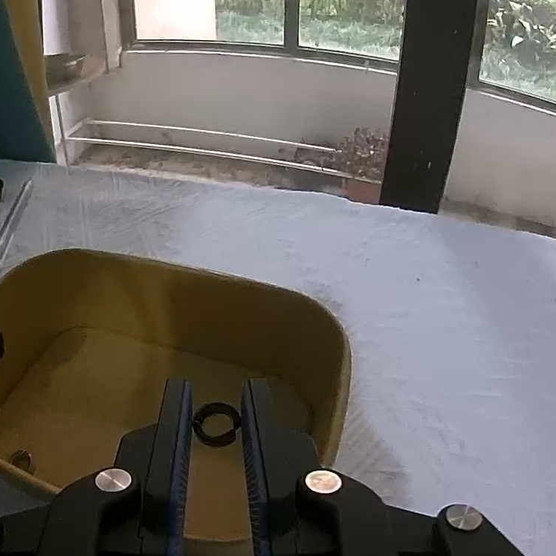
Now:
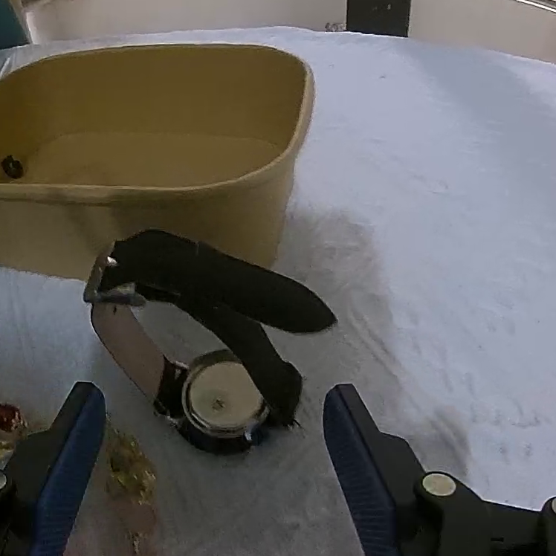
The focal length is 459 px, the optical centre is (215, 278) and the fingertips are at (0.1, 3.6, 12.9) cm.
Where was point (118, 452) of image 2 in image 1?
out of view
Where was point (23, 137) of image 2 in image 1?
[36, 330]
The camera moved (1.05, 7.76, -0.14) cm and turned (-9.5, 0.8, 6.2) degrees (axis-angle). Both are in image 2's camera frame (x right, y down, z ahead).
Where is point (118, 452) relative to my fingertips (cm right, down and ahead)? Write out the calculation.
Match in image 1: out of view, so can't triangulate
Depth: about 13.1 cm
Right of the camera: about -3.0 cm
Down from the camera: about 5.3 cm
Offset = (right, down, depth) - fingertips = (-3.0, 5.3, 13.1) - (0.1, 3.6, 12.9) = (-3.1, 1.7, 0.2) cm
Between the fingers? maybe
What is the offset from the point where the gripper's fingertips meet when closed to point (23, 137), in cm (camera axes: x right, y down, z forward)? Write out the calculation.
Match in image 1: (36, 330)
Lens distortion: too large to triangulate
Depth: about 23.0 cm
Right of the camera: about -10.6 cm
Down from the camera: about -7.8 cm
Offset = (right, down, depth) - fingertips = (-10.6, -7.8, 23.0) - (0.1, 3.6, 12.9) = (-10.7, -11.4, 10.1) cm
Between the fingers? no
